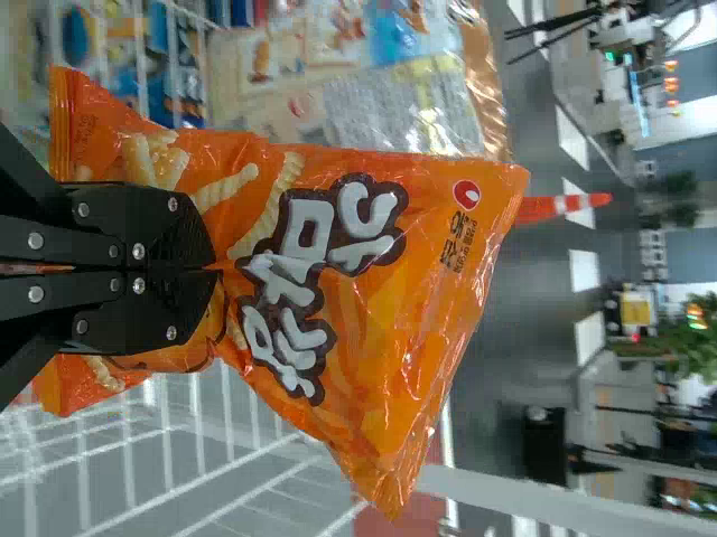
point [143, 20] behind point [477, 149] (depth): 129 mm
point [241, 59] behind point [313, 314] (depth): 143 mm
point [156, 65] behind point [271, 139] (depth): 100 mm
